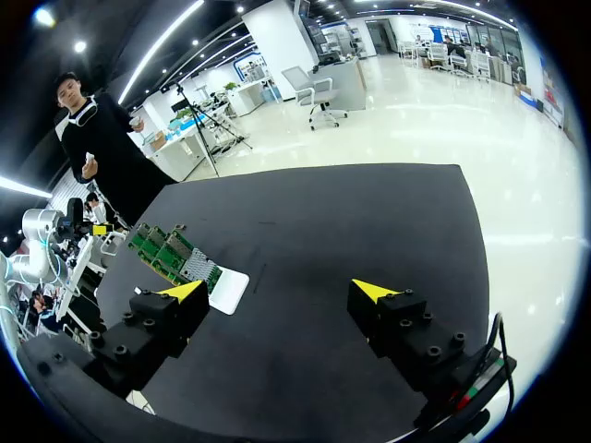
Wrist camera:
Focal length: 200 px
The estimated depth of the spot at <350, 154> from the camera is 1793 millimeters.
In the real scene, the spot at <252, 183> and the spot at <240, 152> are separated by 2558 millimeters, point to point.
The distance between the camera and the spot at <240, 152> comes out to 2857 millimeters.
